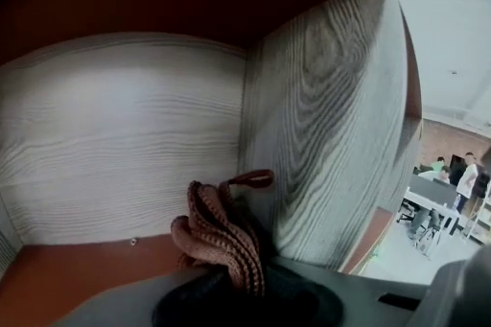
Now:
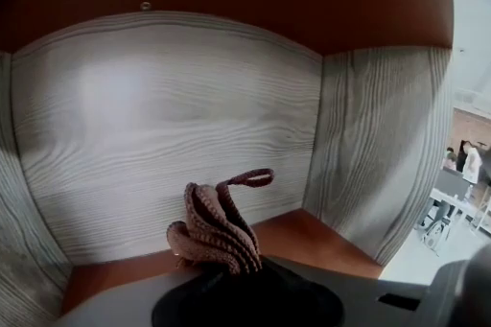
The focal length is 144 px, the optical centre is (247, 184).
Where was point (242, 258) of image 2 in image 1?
on the gripper
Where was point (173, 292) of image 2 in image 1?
on the gripper
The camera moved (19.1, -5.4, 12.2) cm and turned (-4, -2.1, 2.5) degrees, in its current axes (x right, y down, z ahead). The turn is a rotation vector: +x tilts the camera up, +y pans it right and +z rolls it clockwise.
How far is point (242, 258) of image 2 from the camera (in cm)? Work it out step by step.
Match in image 1: it moves with the camera, so can't triangulate
Depth ~ 9.1 cm
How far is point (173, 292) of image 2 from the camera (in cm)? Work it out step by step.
Match in image 1: it moves with the camera, so can't triangulate
Depth ~ 5.7 cm
